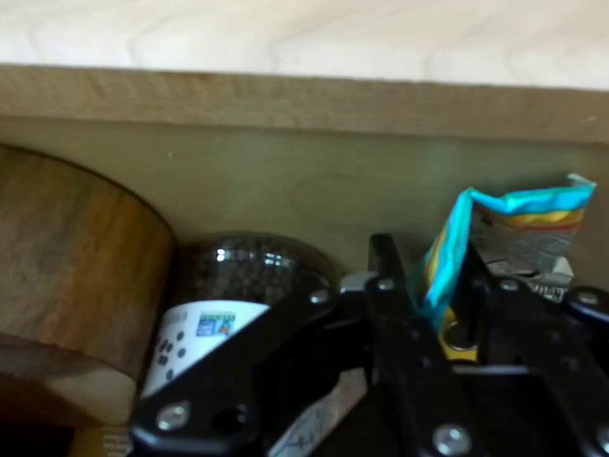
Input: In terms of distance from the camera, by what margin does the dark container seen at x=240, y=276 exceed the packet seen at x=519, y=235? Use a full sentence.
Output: The distance from the camera to the dark container seen at x=240, y=276 exceeds that to the packet seen at x=519, y=235 by 2.9 cm.
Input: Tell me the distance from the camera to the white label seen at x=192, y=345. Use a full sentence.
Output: The white label seen at x=192, y=345 is at a depth of 15.9 cm.
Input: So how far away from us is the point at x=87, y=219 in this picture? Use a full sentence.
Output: From the lens, the point at x=87, y=219 is about 14.9 cm away.
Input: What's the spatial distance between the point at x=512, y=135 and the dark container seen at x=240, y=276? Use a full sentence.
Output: A straight line from the point at x=512, y=135 to the dark container seen at x=240, y=276 would be 10.3 cm long.
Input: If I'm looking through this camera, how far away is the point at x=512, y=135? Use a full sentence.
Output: The camera sees the point at x=512, y=135 at a depth of 11.7 cm.
